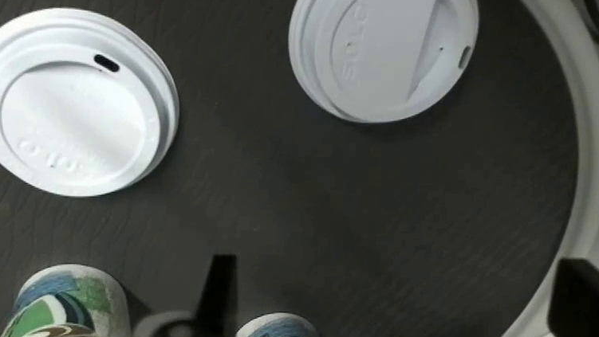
At what distance from the camera does the tray at pixel (255, 190) appear, in centimeters? Number only.
32.5
At what distance from the camera does the spot at (269, 9) appear, in centimeters? Number only.
27.3
At what distance from the camera does the spot at (298, 1) appear, in centimeters? Number only.
27.3
At what distance from the camera does the spot at (60, 205) appear, in centimeters? Number only.
30.4
